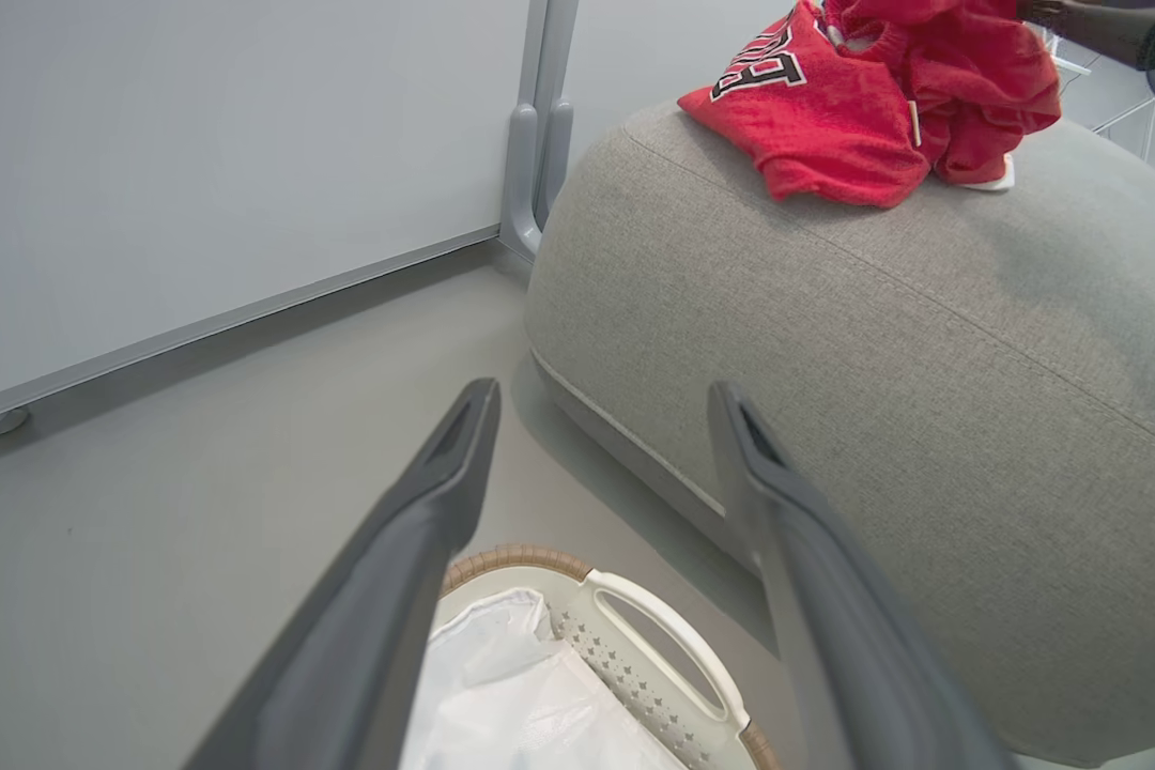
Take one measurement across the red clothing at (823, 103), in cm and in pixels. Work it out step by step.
Real span: about 22.9 cm
Edge pixels: (679, 103), (1058, 103)
Apparent span = 1058 - 679 = 379 px
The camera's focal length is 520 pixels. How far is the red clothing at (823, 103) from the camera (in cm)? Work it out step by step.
Distance = focal length * real span / apparent span = 520 * 22.9 / 379 = 31.4 cm
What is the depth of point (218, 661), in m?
0.356
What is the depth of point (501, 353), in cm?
64.7
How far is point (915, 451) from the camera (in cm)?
29.7
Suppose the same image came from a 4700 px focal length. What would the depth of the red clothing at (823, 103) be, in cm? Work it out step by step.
Distance = focal length * real span / apparent span = 4700 * 22.9 / 379 = 284.0 cm
